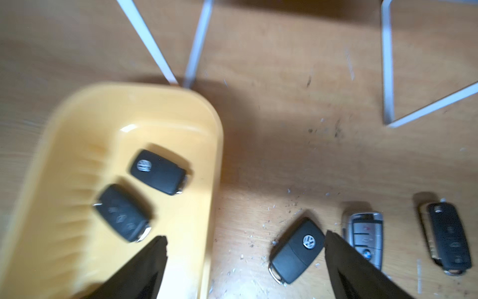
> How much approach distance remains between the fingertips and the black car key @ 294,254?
about 4.9 cm
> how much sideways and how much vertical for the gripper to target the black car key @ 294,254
right 5.5 cm, then down 8.5 cm
